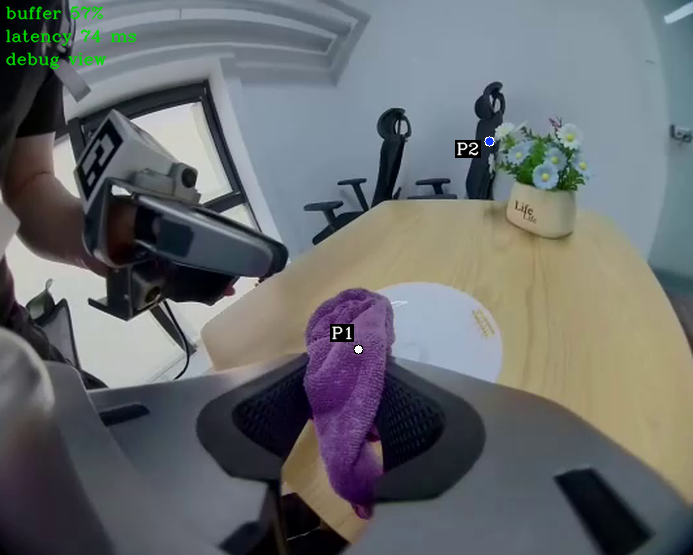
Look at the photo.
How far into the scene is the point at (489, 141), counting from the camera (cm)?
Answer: The point at (489, 141) sits about 70.2 centimeters away.
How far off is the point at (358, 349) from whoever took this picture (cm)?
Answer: 8.8 centimeters or so.
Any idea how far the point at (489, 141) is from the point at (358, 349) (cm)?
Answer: It's about 114.6 centimeters.
